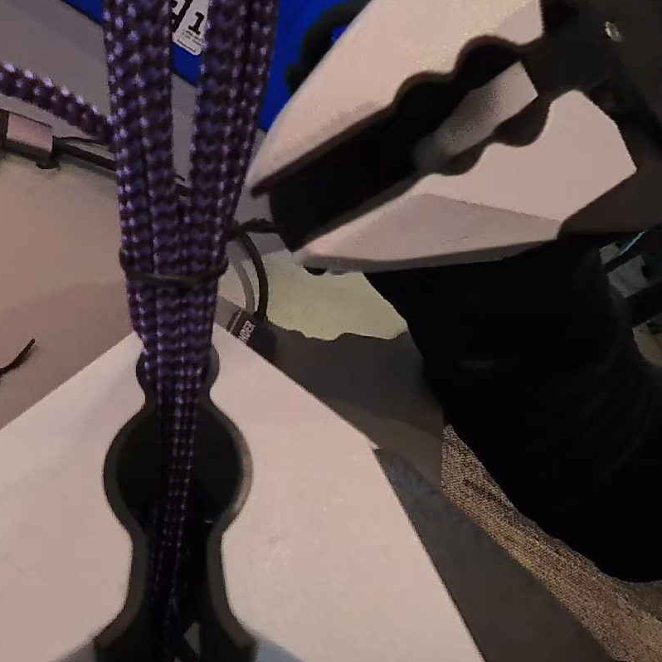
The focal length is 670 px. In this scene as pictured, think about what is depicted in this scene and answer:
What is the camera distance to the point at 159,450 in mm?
110

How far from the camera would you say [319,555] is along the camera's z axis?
0.255 feet

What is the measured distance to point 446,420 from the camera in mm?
365

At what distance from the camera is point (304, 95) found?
0.133m

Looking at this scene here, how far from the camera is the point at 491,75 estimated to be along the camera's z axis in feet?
0.584

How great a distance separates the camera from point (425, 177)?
13.7 centimetres
